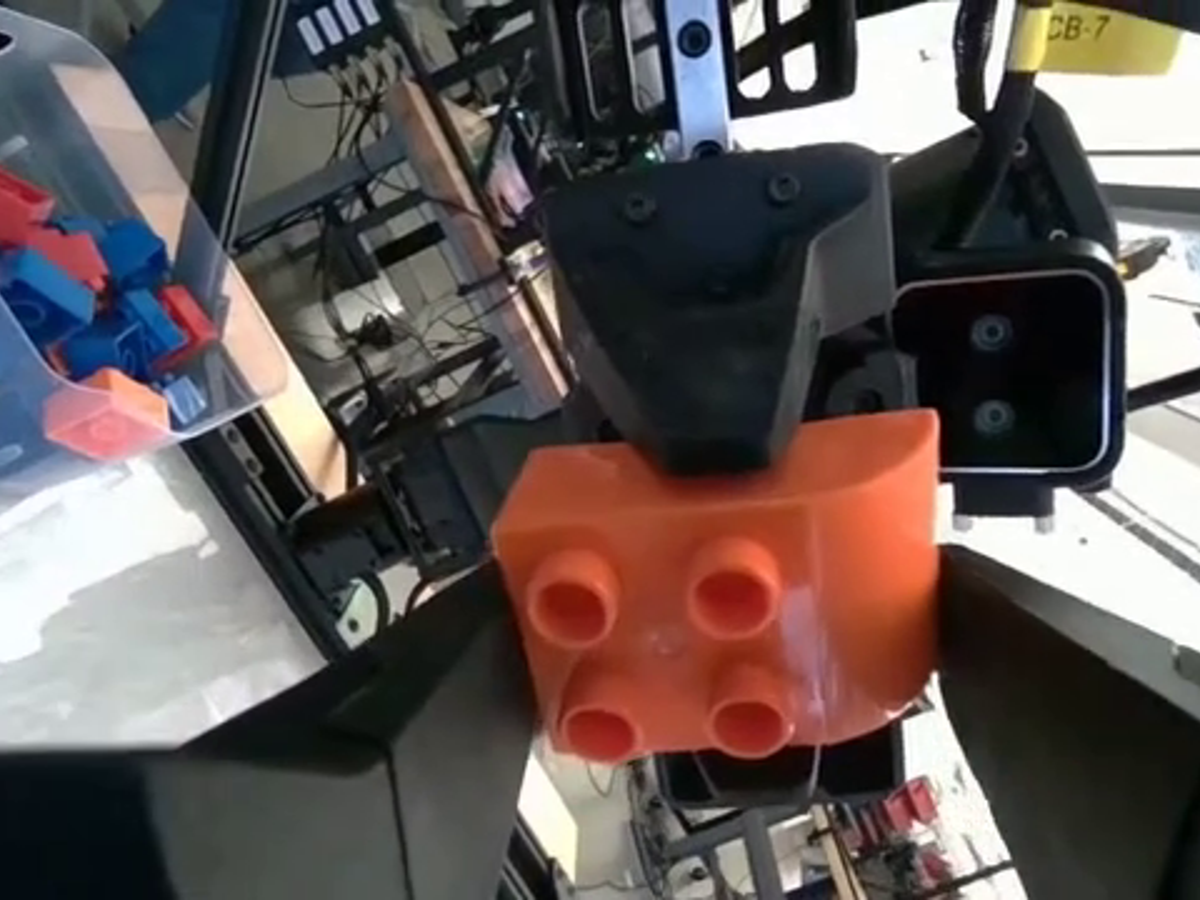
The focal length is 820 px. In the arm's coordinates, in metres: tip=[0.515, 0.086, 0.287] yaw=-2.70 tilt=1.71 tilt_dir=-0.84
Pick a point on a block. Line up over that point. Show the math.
Block: pixel (721, 608)
Where the gripper would land: left of the image
Error right in the image ≈ -0.003 m
Error up in the image ≈ -0.022 m
Image right, in the arm's axes = (cos(yaw), sin(yaw)) = (cos(-2.70), sin(-2.70)) = (-0.904, -0.427)
Image up, in the arm's axes = (-sin(yaw), cos(yaw)) = (0.427, -0.904)
Move = error right · image right + error up · image up = -0.003 · (-0.904, -0.427) + (-0.022) · (0.427, -0.904) = (-0.007, 0.021) m
New position = tip + move = (0.515, 0.086) + (-0.007, 0.021) = (0.508, 0.107) m
Length of the move = √((-0.007)² + 0.021²) = 0.022 m
Lined up already (within 0.02 m)? 0.022 ≥ 0.02, so no
